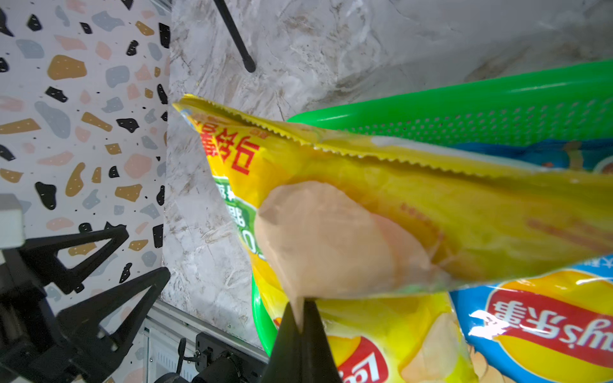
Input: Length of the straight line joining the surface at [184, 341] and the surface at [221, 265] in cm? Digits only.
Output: 19.2
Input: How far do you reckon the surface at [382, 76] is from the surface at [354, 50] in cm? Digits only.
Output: 5.8
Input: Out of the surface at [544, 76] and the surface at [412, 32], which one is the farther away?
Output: surface at [412, 32]
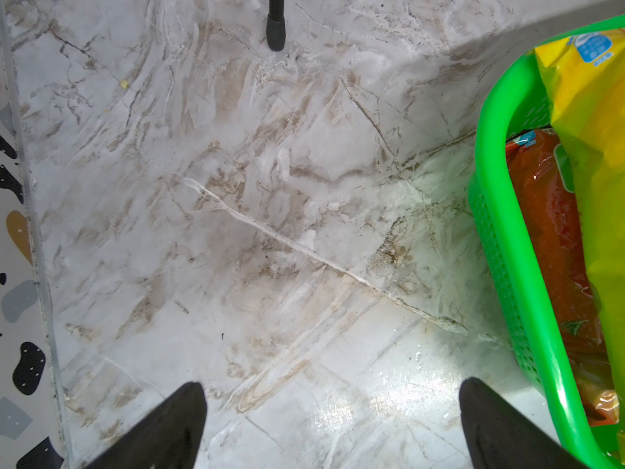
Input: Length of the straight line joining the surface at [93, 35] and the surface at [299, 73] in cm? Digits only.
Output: 21.4
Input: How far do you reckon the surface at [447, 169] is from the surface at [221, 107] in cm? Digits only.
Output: 22.4
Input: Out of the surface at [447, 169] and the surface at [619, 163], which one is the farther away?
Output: surface at [447, 169]
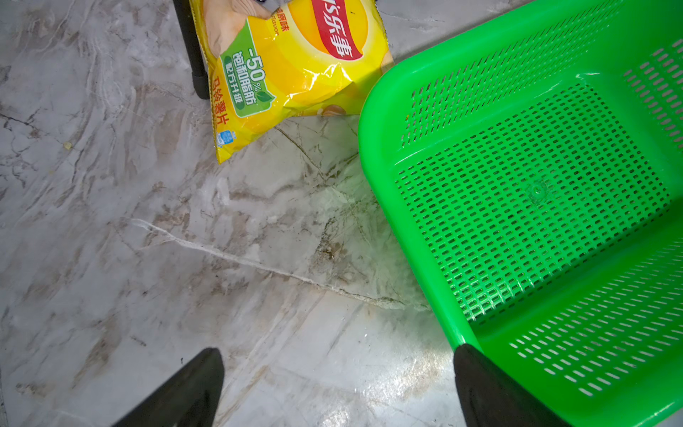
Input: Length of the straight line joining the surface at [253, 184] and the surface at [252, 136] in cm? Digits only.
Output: 5.6
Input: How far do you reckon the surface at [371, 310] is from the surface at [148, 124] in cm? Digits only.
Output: 30.9
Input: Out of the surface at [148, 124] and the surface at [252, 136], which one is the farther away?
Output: surface at [148, 124]
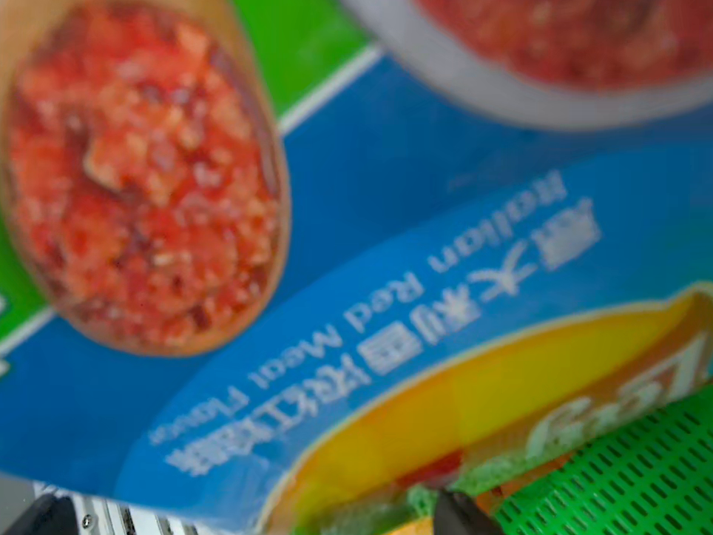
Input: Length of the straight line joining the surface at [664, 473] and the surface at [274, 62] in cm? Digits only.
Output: 31.7
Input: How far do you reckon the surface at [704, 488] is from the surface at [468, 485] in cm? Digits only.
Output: 21.6
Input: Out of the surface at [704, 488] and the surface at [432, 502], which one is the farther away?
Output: surface at [704, 488]
